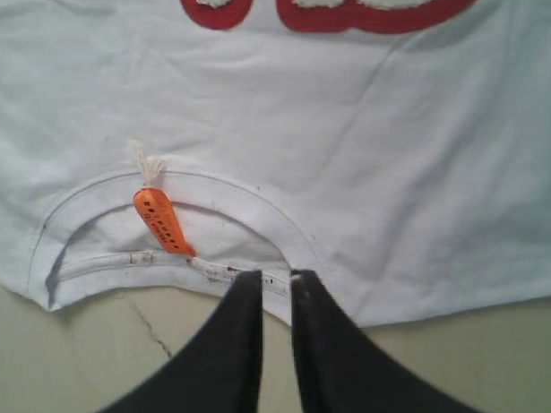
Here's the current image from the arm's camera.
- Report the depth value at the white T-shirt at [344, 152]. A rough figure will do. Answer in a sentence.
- It's roughly 23 centimeters from the lens.
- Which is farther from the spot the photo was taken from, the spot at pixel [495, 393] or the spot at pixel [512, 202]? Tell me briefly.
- Farther: the spot at pixel [495, 393]
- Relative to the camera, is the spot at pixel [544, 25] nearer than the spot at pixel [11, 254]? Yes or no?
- yes
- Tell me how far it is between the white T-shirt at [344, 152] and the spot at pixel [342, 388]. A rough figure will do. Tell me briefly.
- Straight line: 17 centimeters.
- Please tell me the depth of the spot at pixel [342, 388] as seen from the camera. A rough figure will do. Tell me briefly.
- 7 centimeters.
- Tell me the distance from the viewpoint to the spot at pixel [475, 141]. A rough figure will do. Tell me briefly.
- About 20 centimeters from the camera.
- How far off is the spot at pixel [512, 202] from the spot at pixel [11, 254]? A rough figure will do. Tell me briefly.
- ~30 centimeters
